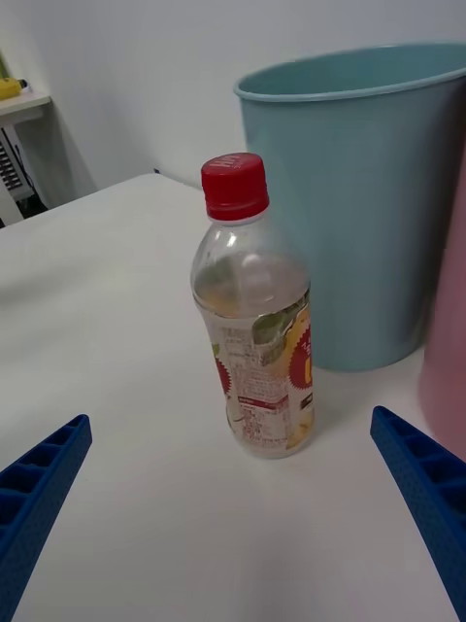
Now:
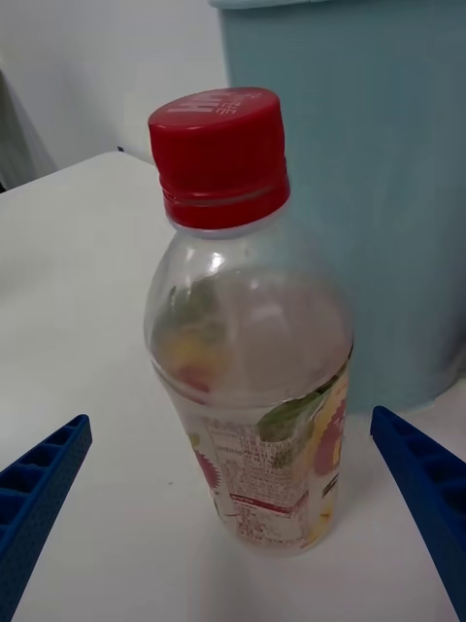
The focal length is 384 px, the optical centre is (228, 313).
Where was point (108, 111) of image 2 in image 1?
[147, 139]
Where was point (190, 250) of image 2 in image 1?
[218, 231]
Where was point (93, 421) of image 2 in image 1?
[139, 375]
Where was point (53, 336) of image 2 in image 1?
[106, 317]
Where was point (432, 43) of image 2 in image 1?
[353, 124]
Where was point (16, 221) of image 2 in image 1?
[70, 230]
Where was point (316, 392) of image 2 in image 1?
[284, 311]
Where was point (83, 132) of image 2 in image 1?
[123, 156]
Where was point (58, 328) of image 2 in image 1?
[109, 311]
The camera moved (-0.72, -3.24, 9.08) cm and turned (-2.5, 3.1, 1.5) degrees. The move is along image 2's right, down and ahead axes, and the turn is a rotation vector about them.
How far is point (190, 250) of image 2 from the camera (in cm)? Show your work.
In image 1: (218, 231)
Lens distortion: small
With the camera's turn undone = (218, 231) rotated by (2.5, -3.1, -1.5) degrees = (195, 214)
Shift in y = 214 - 250 = -36 px
Pixels from centre = 214 - 313 = -99 px
Depth = (focal length × move down - pixels from centre × move ahead) / shift = (384 × (-3.24) - (-99) × 9.08) / (-36) = (-1244.16 - (-898.92)) / (-36) = -345.24 / (-36) = 9.6 cm
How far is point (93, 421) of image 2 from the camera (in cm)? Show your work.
In image 1: (139, 375)
Lens distortion: small
With the camera's turn undone = (139, 375) rotated by (2.5, -3.1, -1.5) degrees = (119, 361)
Shift in y = 361 - 421 = -60 px
Pixels from centre = 361 - 313 = 48 px
Depth = (focal length × move down - pixels from centre × move ahead) / shift = (384 × (-3.24) - 48 × 9.08) / (-60) = (-1244.16 - 435.84) / (-60) = -1680 / (-60) = 28.0 cm
